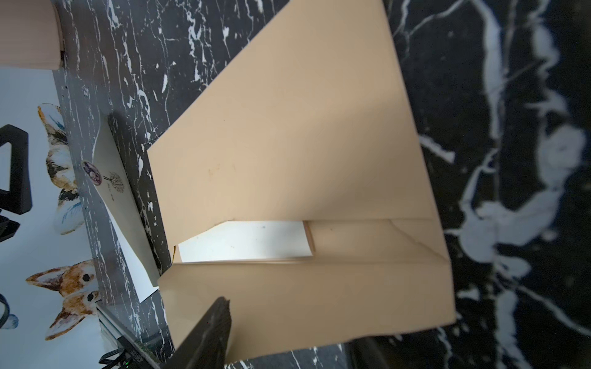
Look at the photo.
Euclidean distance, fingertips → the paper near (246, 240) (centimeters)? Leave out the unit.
5.0
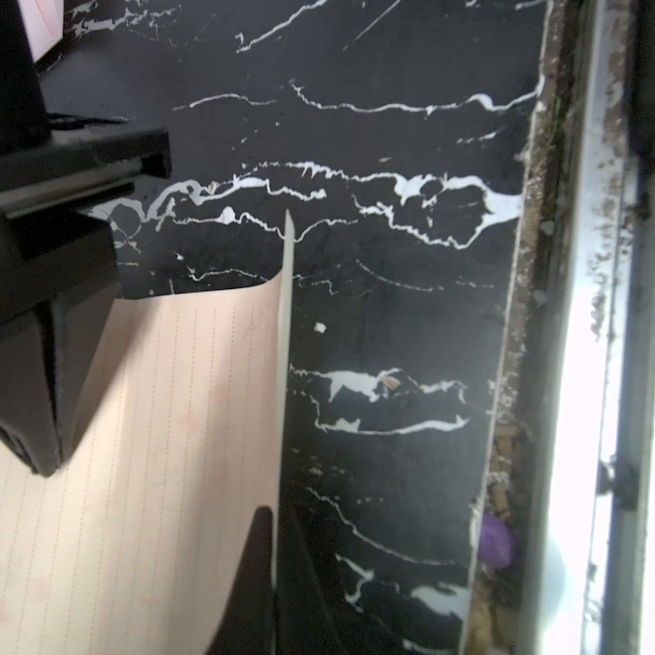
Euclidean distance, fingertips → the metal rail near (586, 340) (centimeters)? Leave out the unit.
9.5
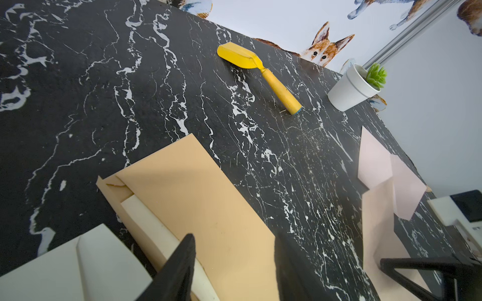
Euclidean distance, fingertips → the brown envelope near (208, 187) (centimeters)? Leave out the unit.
10.5
